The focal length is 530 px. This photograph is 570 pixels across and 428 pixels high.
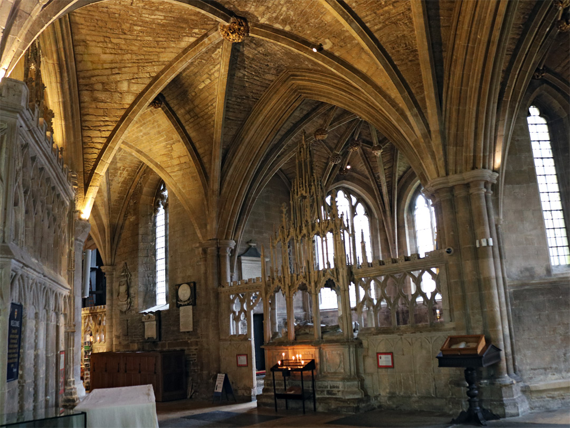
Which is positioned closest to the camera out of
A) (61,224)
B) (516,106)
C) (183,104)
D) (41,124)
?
(41,124)

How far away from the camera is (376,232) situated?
1883 centimetres

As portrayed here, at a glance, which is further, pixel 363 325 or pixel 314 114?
pixel 314 114

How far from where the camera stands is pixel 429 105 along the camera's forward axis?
10023mm

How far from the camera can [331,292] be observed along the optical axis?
58.7ft

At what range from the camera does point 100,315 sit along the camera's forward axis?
18438 mm

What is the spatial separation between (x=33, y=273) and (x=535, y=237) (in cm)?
898

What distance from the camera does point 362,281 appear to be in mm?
10828

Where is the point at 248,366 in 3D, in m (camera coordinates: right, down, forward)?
(-0.89, 3.71, 12.95)

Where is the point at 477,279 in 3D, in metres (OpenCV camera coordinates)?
(3.35, 1.14, 9.30)

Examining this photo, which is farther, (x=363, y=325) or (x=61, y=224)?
(x=363, y=325)

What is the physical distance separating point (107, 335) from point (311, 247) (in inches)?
371

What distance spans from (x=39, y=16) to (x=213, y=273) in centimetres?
872

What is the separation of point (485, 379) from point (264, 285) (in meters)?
5.35

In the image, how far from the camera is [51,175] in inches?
291

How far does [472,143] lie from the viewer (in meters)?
9.70

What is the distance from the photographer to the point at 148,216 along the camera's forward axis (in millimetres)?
17844

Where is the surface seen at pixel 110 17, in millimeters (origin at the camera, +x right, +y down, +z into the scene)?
(-3321, -3722, 10133)

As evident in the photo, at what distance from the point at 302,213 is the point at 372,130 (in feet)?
13.1

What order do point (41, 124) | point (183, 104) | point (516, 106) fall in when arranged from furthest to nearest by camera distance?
point (183, 104) > point (516, 106) > point (41, 124)

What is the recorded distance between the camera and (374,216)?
18906 millimetres

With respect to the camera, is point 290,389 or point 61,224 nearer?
point 61,224

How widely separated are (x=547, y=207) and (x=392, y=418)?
5700mm
